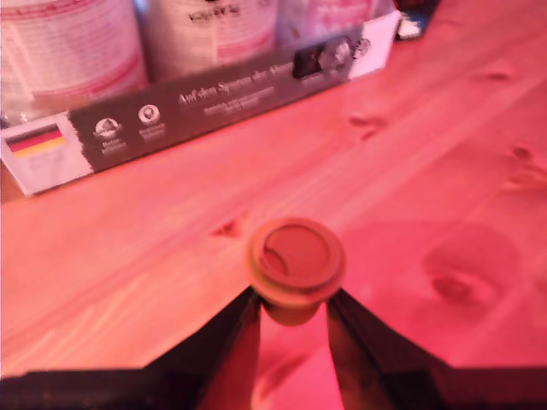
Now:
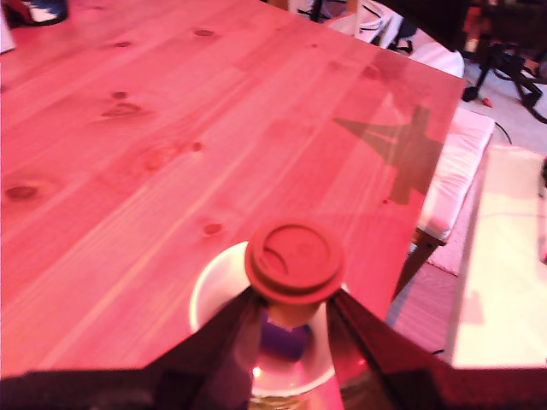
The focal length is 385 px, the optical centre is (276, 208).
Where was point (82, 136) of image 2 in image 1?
[498, 210]
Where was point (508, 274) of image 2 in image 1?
out of view
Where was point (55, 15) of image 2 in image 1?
[420, 31]
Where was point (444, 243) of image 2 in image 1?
out of view
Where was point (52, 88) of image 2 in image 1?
[438, 130]
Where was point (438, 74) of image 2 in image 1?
out of view
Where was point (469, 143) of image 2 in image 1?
out of view
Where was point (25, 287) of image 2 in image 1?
out of view
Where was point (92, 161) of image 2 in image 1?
[525, 256]
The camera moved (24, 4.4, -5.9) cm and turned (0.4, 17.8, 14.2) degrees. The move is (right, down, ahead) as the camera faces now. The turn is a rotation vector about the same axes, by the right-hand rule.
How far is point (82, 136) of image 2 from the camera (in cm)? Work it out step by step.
Match in image 1: (498, 210)
Lens distortion: small
Without the rotation = (498, 210) rotated by (-0.4, -17.8, -14.2) degrees = (355, 178)
Disparity in x = 355 - 82 = 273 px
Pixels from centre = 355 - 276 = 79 px
Depth = (focal length * move right - pixels from centre * move ahead) / disparity = (385 * 24 - 79 * (-5.9)) / 273 = (9240 - (-466.1)) / 273 = 9706.1 / 273 = 35.6 cm
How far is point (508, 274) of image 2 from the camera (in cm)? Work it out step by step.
Match in image 1: out of view, so can't triangulate
Depth by eye ≈ 31.6 cm
